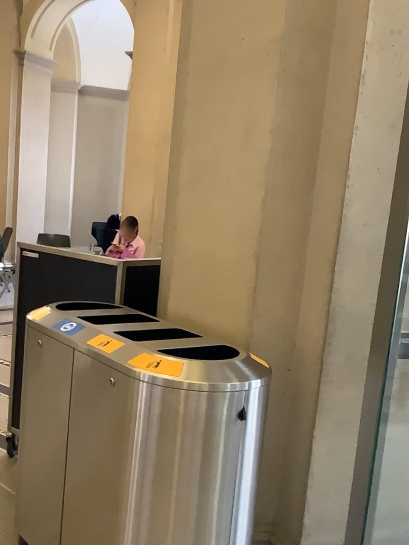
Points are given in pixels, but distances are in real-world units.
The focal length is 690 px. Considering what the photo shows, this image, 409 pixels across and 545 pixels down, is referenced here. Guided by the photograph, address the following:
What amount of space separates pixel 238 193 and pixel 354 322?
644 millimetres

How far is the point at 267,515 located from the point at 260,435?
35 centimetres

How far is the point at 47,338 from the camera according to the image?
2.49 m

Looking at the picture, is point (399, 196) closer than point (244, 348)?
Yes

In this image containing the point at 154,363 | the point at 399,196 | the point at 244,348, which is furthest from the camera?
the point at 244,348

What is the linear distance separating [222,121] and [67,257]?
117 centimetres

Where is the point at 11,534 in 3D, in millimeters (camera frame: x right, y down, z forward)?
(-820, 1119, 2860)

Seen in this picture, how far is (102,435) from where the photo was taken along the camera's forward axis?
2.18 m

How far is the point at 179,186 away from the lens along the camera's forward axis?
9.38ft

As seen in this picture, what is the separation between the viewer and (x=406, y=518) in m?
2.72

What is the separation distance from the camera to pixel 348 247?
2.42 metres

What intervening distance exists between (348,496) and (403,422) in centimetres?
43

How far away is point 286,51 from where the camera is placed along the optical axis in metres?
2.43

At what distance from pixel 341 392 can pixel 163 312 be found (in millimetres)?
1038

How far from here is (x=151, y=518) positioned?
2064 mm

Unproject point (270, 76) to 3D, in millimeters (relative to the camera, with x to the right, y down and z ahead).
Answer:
(232, -690, 2465)

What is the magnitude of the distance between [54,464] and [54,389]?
11.8 inches

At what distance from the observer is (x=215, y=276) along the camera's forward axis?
2.71 meters

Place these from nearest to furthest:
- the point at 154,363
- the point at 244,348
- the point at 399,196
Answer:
the point at 399,196, the point at 154,363, the point at 244,348

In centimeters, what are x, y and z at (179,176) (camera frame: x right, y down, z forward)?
(-10, -39, 286)

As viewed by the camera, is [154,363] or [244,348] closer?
[154,363]

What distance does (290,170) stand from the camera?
250 centimetres
